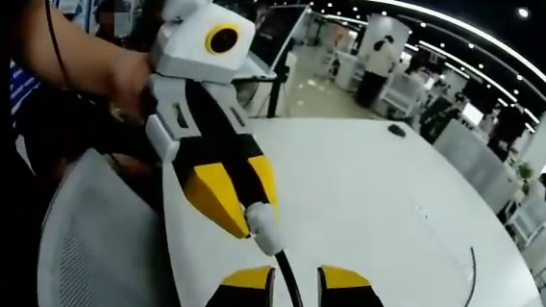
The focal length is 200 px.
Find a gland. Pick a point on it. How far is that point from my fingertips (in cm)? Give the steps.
Where the fingertips would meet: at (293, 262), depth ≈ 12.5 cm
Gland: at (266, 232), depth ≈ 11.9 cm
Forward = object depth − fingertip depth = 11.9 − 12.5 = -0.6 cm
Right of the fingertips ≈ -1.7 cm
Down from the fingertips ≈ -2.3 cm
Distance = √(forward² + right² + down²) = √((-0.6)² + (-1.7)² + (-2.3)²) = 2.9 cm
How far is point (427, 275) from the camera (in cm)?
32.0
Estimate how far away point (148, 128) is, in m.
0.113
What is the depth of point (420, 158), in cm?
74.7
